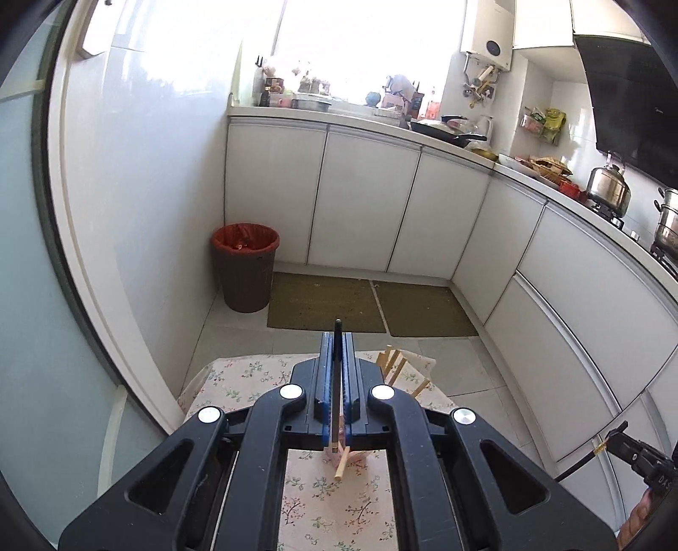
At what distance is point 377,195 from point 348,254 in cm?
31.5

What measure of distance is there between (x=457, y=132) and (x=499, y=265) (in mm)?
678

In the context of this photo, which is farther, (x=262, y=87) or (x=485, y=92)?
(x=485, y=92)

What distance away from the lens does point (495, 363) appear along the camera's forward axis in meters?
0.986

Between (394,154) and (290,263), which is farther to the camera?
(290,263)

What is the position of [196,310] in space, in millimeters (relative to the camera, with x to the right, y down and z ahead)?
(-505, 116, 823)

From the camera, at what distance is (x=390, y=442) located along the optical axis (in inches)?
2.41

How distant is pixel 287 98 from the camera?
1.160 m

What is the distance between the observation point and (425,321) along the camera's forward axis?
3.864ft

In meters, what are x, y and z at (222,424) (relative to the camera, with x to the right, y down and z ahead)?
(-0.033, 0.041, 0.060)

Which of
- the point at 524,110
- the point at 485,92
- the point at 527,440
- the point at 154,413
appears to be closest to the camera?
the point at 154,413

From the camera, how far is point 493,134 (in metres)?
1.309

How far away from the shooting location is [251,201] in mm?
1033

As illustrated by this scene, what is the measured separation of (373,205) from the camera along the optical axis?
3.608ft

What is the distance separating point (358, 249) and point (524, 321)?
0.806 metres

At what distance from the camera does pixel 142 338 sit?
29.5 centimetres

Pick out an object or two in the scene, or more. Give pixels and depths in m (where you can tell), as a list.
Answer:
- dark chopstick (337,339)
- floral table (237,381): 0.488 m

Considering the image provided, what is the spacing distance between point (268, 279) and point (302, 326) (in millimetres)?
228
